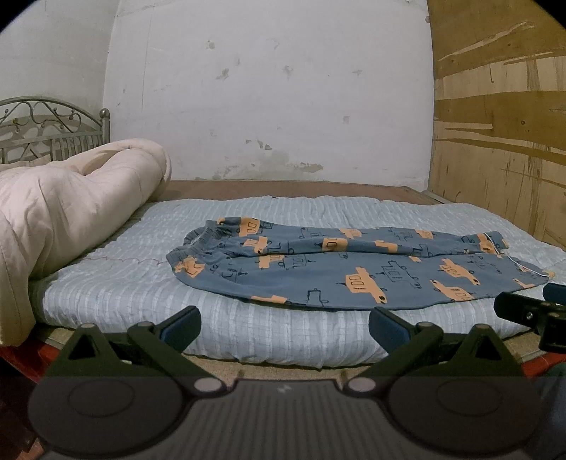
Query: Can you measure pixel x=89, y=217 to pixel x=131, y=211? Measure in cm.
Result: ~20.1 cm
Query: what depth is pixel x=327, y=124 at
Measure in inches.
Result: ~56.0 in
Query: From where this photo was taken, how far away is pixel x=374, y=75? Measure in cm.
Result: ~128.0 cm
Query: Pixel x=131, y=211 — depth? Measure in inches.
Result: ~23.7 in
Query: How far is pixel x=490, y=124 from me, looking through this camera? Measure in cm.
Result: ~81.4 cm
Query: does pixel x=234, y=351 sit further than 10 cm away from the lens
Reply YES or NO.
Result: YES
